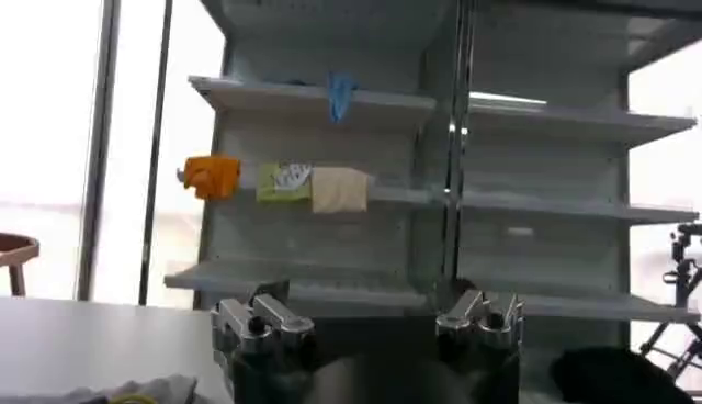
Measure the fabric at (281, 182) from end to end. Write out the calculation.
Real size ≈ 18.0 cm
Edge pixels: (257, 182), (309, 182)
Size in pixels = 309 - 257 = 52 px
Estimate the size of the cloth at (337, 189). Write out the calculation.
Real size ≈ 18.7 cm
Edge pixels: (312, 189), (366, 189)
Size in pixels = 366 - 312 = 54 px
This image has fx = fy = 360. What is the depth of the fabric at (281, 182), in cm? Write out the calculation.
Depth = focal length * real size / size in pixels = 360 * 18.0 / 52 = 124.6 cm
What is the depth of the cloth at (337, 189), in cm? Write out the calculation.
Depth = focal length * real size / size in pixels = 360 * 18.7 / 54 = 124.7 cm
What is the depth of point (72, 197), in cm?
186.7
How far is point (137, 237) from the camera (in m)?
1.833
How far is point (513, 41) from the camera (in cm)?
146.5
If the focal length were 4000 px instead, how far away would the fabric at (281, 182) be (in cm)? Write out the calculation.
Depth = focal length * real size / size in pixels = 4000 * 18.0 / 52 = 1384.6 cm
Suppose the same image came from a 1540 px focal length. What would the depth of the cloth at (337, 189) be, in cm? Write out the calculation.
Depth = focal length * real size / size in pixels = 1540 * 18.7 / 54 = 533.3 cm
